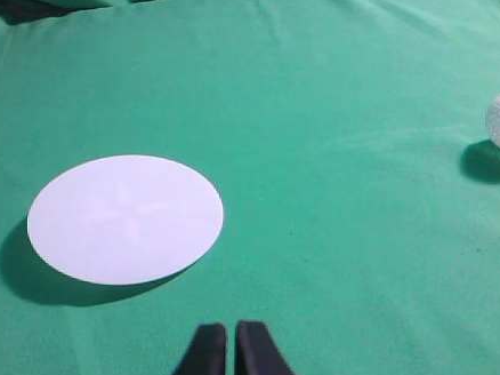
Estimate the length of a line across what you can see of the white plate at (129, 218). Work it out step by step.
Actual size ≈ 9.7 cm
Edges: (27, 220), (223, 220)
Size in the image = 223 - 27 = 196 px
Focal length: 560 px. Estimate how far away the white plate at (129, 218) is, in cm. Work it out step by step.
Depth = focal length × actual size / size in the image = 560 × 9.7 / 196 = 27.7 cm
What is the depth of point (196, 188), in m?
0.297
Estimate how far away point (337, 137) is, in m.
0.329
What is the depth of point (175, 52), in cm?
42.6
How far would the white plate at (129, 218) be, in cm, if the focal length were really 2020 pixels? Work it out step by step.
Depth = focal length × actual size / size in the image = 2020 × 9.7 / 196 = 100.0 cm
